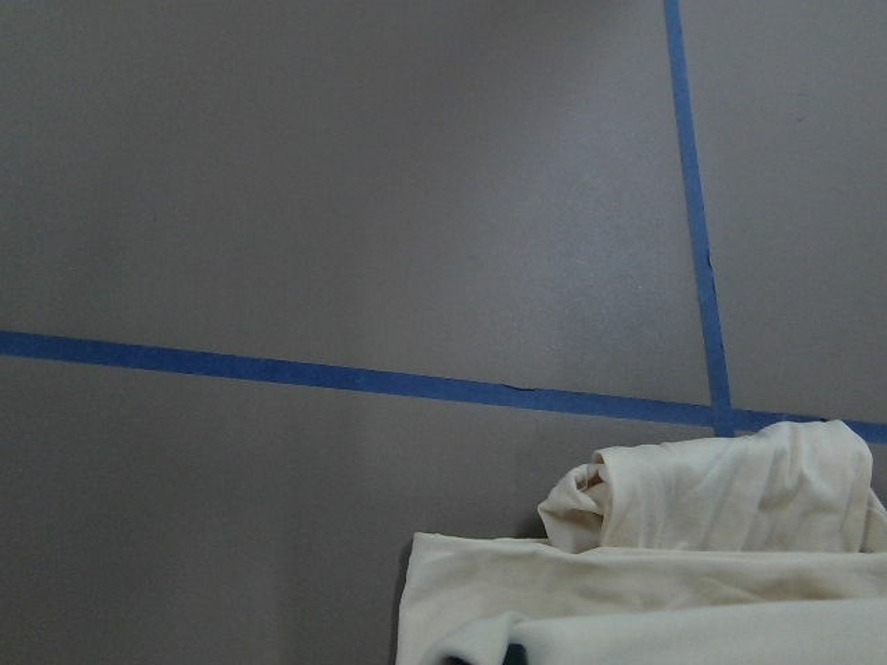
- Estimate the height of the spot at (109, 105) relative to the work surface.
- It's 0.0 inches up.
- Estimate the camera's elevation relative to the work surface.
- The camera is at 10.5 inches.
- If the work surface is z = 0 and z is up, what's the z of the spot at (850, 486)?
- Its height is 0.6 inches.
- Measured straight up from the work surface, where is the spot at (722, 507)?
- Its height is 0.7 inches.
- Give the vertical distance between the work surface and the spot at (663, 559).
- Its height is 0.8 inches.
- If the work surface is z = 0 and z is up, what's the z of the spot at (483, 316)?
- Its height is 0.0 inches.
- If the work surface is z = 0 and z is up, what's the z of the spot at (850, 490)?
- Its height is 0.6 inches.
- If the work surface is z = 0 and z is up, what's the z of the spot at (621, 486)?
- Its height is 1.3 inches.
